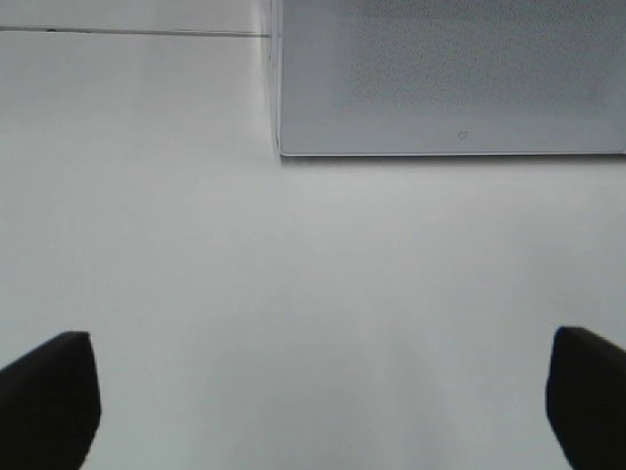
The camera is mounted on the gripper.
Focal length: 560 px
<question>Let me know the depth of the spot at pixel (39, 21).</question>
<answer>676mm</answer>
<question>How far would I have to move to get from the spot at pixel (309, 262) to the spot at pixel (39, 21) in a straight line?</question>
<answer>479mm</answer>
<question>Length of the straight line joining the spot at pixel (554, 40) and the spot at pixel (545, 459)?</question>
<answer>313mm</answer>
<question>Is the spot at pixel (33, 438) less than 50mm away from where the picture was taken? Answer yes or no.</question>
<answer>no</answer>
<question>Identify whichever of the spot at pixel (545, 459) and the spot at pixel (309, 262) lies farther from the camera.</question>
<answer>the spot at pixel (309, 262)</answer>
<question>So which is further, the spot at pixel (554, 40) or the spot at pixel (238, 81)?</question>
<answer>the spot at pixel (238, 81)</answer>
